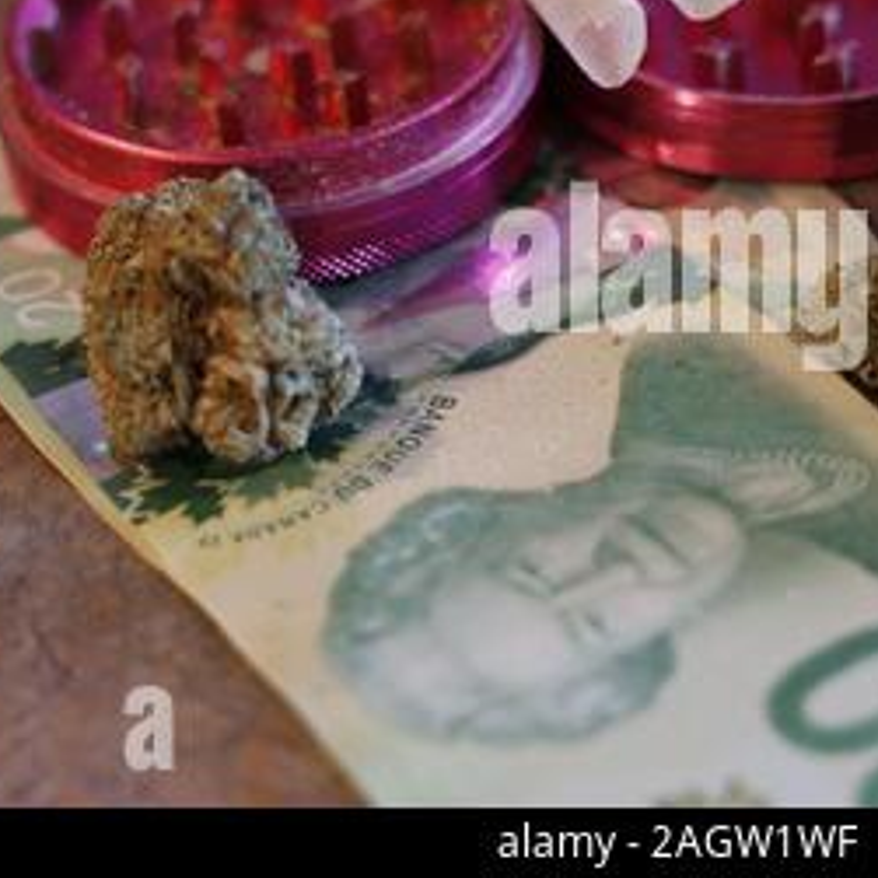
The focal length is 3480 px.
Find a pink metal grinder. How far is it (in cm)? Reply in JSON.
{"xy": [274, 64], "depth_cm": 35.8}
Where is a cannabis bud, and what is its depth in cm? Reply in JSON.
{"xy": [208, 327], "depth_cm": 31.7}
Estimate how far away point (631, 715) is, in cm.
29.9
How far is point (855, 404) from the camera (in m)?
0.33
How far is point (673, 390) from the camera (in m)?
0.33
